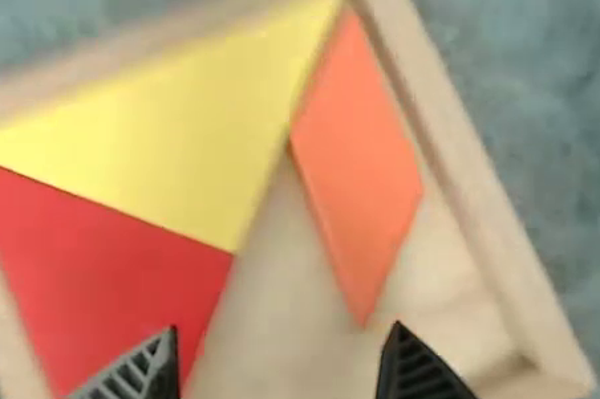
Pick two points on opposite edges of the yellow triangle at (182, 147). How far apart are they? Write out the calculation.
Physical size: about 4.8 cm
Edge pixels: (146, 62), (225, 249)
Size in pixels = sqrt((225 - 146)^2 + (249 - 62)^2) = 203 px
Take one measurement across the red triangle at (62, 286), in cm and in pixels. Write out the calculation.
Physical size: about 3.7 cm
Edge pixels: (37, 354), (94, 203)
Size in pixels = sqrt((94 - 37)^2 + (354 - 203)^2) = 161 px
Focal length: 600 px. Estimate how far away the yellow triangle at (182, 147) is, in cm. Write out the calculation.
Distance = focal length * physical size / size in pixels = 600 * 4.8 / 203 = 14.2 cm
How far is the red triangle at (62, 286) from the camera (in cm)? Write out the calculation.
Distance = focal length * physical size / size in pixels = 600 * 3.7 / 161 = 13.8 cm
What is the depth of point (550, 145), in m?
0.150
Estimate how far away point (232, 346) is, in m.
0.142
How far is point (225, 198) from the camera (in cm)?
14.0
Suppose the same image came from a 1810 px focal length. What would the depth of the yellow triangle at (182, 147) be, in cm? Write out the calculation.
Distance = focal length * physical size / size in pixels = 1810 * 4.8 / 203 = 42.8 cm
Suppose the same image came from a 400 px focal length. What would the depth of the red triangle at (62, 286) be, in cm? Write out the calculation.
Distance = focal length * physical size / size in pixels = 400 * 3.7 / 161 = 9.2 cm
